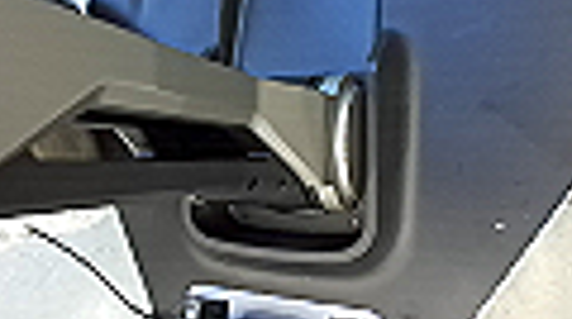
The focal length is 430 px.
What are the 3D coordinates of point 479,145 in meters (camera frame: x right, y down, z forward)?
(0.165, -0.012, 0.355)

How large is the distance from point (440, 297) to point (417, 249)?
4.4 centimetres

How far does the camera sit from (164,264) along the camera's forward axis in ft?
1.743

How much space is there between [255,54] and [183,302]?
30.6 cm

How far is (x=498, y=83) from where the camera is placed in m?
0.353

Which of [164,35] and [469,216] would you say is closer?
[469,216]

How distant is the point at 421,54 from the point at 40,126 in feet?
1.043

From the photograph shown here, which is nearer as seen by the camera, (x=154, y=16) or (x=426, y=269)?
(x=426, y=269)

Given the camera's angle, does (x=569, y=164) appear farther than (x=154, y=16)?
No

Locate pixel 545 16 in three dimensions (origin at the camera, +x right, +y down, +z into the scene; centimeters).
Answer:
(21.6, -12.0, 34.2)

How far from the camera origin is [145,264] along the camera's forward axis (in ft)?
1.800

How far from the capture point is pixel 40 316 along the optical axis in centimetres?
107.1

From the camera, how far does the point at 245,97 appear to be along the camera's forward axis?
0.853ft

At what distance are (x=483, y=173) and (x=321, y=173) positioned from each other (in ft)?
0.455

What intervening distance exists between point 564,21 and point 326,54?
0.741 ft

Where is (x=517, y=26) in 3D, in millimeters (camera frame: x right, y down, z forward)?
(196, -114, 351)

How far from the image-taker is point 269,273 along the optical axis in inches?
17.95

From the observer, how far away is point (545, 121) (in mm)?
333

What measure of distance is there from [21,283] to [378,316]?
3.341 feet

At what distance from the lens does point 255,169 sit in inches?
11.75

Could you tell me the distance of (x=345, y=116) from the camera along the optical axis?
0.348 meters

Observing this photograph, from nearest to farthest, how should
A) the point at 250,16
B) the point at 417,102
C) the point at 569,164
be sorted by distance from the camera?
the point at 569,164 → the point at 417,102 → the point at 250,16

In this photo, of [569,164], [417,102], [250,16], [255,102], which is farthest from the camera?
[250,16]
